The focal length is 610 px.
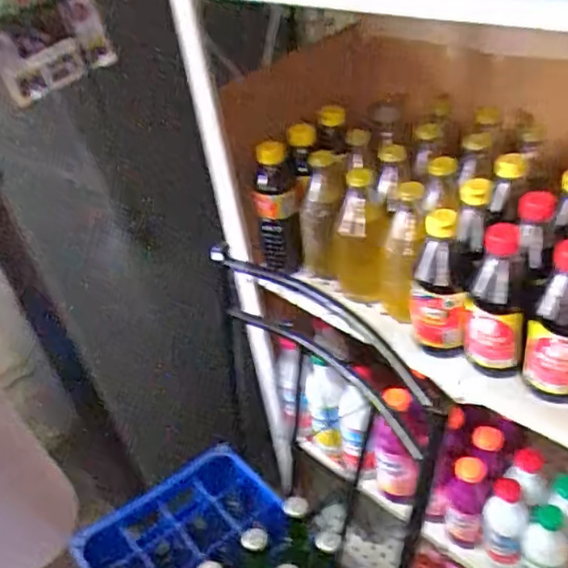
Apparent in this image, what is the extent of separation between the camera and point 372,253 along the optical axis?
71.3cm

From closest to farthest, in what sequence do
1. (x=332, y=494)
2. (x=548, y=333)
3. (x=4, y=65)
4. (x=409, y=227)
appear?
(x=548, y=333), (x=409, y=227), (x=4, y=65), (x=332, y=494)

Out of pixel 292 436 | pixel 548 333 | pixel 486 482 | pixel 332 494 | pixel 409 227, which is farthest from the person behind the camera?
pixel 332 494

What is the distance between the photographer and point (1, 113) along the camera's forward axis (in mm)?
762

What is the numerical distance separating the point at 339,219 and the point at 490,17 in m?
0.333

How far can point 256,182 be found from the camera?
0.778m

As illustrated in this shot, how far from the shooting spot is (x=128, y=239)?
940 mm

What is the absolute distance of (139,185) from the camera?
86.7 cm

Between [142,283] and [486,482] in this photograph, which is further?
[142,283]

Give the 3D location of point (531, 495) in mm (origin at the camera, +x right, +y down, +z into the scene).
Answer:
(314, 269, 770)

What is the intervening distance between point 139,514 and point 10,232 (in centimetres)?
44.2

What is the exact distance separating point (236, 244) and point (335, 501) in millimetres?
683

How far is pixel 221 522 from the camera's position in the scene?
34.98 inches

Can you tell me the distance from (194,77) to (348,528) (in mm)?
947

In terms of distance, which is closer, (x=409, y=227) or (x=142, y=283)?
(x=409, y=227)

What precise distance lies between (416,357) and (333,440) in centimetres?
32.0

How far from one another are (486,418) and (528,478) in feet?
0.316

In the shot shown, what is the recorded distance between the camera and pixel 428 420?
2.702 ft

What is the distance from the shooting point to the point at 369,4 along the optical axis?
50.3 cm

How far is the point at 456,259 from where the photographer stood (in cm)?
67.8

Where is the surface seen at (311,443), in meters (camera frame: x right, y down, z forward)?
(0.046, 0.264, 1.007)

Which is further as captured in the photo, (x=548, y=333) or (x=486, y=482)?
(x=486, y=482)

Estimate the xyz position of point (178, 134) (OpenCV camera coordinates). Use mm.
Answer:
(-131, -186, 763)
